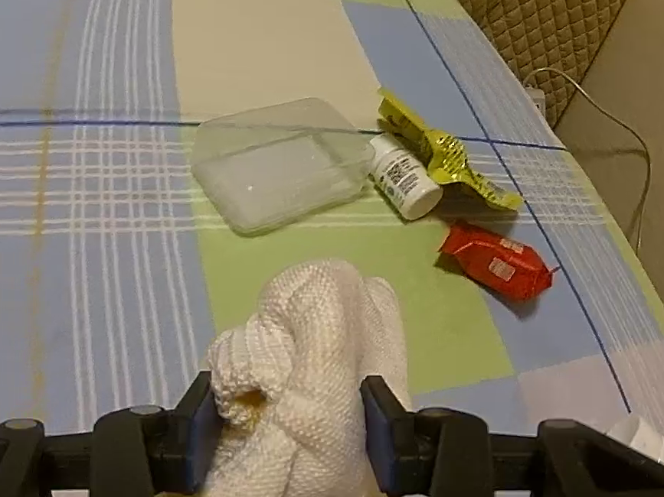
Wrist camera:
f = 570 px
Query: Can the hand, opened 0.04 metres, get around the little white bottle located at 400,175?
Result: Yep
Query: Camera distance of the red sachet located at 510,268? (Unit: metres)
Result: 0.285 metres
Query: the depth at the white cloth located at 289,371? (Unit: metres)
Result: 0.133 metres
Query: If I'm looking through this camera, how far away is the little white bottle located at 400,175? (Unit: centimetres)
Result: 30.9 centimetres
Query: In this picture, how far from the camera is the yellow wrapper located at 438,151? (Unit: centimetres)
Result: 31.1 centimetres
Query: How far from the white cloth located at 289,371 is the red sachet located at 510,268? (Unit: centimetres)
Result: 19.2 centimetres
